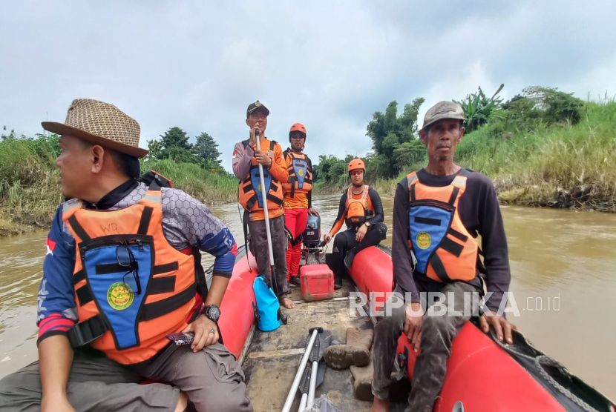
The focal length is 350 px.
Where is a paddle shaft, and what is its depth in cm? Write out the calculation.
Pixel: (266, 215)
Edges: (257, 129), (277, 295)
Apparent size = √((277 - 257)² + (295 - 129)²) = 167 px
Actual size ≈ 120.5 cm
Depth = focal length · actual size / apparent size = 350 · 120.5 / 167 = 252.5 cm
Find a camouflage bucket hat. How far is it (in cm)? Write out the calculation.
Pixel: (443, 113)
Edges: (424, 118), (462, 108)
Apparent size = √((462 - 424)² + (118 - 108)²) = 39 px
Actual size ≈ 17.1 cm
Depth = focal length · actual size / apparent size = 350 · 17.1 / 39 = 153.5 cm
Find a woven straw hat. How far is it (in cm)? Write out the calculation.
Pixel: (100, 127)
Edges: (43, 121), (148, 150)
Apparent size = √((148 - 43)² + (150 - 121)²) = 109 px
Actual size ≈ 38.4 cm
Depth = focal length · actual size / apparent size = 350 · 38.4 / 109 = 123.3 cm
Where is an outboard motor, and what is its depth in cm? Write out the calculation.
Pixel: (312, 235)
Edges: (310, 253), (314, 215)
Apparent size = √((314 - 310)² + (253 - 215)²) = 38 px
Actual size ≈ 41.0 cm
Depth = focal length · actual size / apparent size = 350 · 41.0 / 38 = 377.6 cm
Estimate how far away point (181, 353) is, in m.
1.255
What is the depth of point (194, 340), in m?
1.270
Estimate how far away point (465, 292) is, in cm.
145.8
